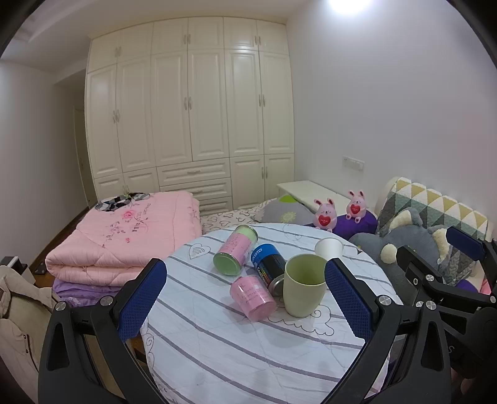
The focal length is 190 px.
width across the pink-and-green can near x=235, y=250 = 2.3 in.
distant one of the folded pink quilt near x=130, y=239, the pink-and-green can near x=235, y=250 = The folded pink quilt.
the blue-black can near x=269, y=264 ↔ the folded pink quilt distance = 31.0 in.
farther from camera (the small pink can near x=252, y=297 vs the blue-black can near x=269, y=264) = The blue-black can.
